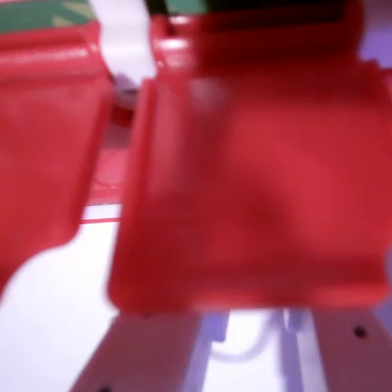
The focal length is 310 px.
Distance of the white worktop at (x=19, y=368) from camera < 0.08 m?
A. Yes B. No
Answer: B
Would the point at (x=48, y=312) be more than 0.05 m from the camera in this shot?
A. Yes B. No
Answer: A
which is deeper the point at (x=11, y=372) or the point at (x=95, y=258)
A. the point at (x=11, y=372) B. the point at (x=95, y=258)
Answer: A
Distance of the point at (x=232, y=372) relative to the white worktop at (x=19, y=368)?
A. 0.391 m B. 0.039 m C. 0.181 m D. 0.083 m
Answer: D
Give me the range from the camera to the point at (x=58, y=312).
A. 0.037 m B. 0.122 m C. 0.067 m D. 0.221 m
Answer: B
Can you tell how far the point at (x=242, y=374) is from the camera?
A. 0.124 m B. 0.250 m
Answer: A
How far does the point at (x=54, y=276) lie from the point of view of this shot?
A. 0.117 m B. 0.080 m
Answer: A
